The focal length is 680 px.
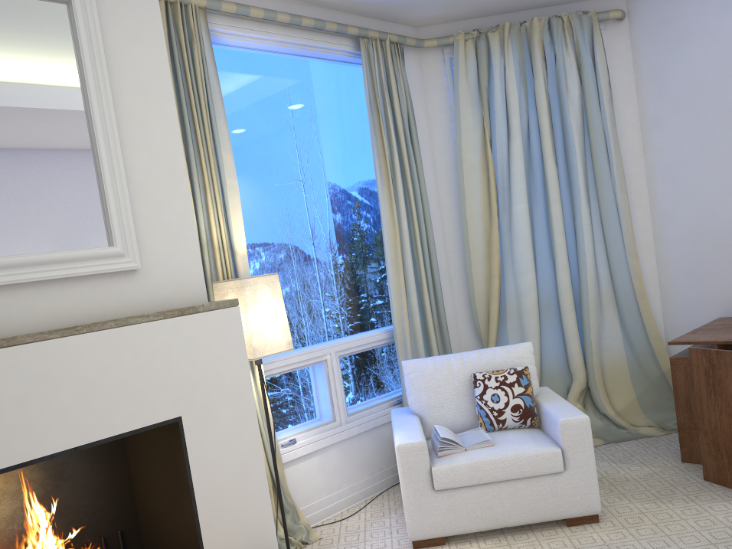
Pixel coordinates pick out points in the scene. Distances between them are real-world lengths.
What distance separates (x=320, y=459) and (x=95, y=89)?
1.92 m

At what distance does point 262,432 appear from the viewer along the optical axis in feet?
9.57

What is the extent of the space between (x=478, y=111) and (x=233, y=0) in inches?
59.7

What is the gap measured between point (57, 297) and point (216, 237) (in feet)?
2.84

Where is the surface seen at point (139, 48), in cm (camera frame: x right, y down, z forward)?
(-77, -77, 237)

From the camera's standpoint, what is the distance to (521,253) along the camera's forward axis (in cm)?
391

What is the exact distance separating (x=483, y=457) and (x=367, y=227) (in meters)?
1.49

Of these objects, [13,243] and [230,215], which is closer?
[13,243]

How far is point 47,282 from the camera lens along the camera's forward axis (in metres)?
2.08

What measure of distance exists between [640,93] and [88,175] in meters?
3.14

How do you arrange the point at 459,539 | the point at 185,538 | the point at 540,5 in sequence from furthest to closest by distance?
the point at 540,5 → the point at 459,539 → the point at 185,538

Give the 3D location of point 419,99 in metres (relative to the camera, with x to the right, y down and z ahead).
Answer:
(0.31, -1.02, 3.99)

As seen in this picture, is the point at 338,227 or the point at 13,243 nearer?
the point at 13,243

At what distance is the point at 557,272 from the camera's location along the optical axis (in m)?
3.89

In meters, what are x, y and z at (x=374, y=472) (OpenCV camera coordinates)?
(0.04, 1.03, 3.47)

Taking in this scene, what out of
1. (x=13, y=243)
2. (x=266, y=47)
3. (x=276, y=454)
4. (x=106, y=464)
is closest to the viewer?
(x=13, y=243)

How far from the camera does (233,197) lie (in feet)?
9.59

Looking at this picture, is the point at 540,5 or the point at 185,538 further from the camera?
the point at 540,5

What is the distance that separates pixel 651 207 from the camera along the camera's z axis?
13.1 feet

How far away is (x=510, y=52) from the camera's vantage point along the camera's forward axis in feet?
12.8

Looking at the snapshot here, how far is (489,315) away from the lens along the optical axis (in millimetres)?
3943

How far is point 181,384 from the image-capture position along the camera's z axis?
7.35 ft

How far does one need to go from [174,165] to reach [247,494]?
1188 millimetres
